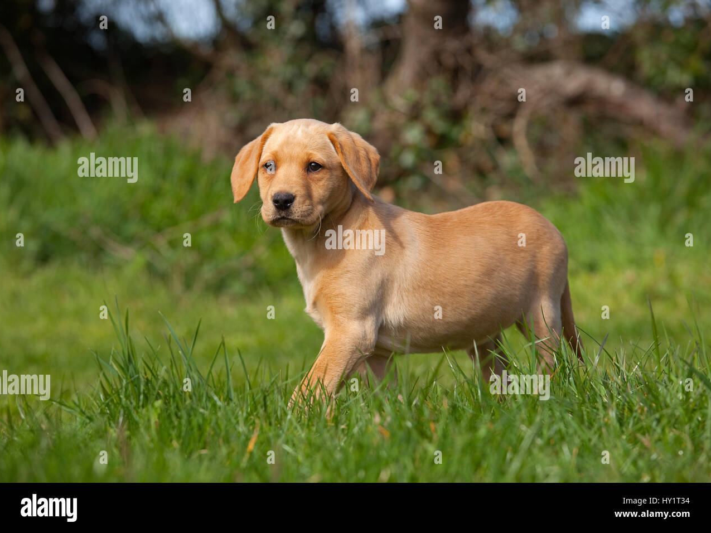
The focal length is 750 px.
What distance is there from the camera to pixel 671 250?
24.7 ft

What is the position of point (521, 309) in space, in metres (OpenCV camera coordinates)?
(0.81, 0.21, 3.67)

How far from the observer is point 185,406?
300cm

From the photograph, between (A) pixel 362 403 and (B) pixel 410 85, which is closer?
(A) pixel 362 403

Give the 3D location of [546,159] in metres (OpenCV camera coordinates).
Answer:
(2.43, -1.37, 9.59)

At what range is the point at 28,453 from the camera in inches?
105

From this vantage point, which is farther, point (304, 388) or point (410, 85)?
point (410, 85)

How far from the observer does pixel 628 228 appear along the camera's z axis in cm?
795

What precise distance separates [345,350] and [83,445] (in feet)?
3.75

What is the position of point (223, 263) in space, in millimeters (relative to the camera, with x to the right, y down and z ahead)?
(-1363, -26, 7757)

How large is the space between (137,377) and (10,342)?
3551 mm

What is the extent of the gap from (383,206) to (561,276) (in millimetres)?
960

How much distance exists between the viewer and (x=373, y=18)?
1090 centimetres

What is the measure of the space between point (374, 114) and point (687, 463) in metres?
7.28

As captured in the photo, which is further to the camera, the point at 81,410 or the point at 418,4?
the point at 418,4

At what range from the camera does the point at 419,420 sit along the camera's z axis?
2879 millimetres

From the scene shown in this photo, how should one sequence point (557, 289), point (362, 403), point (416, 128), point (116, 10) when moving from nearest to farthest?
point (362, 403) → point (557, 289) → point (416, 128) → point (116, 10)

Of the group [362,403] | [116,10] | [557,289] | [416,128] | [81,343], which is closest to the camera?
[362,403]

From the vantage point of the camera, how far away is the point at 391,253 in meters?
3.53

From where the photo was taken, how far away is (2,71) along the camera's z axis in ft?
36.1

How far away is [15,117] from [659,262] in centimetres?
919

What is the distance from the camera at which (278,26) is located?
1021 centimetres

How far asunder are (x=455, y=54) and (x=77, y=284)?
523cm
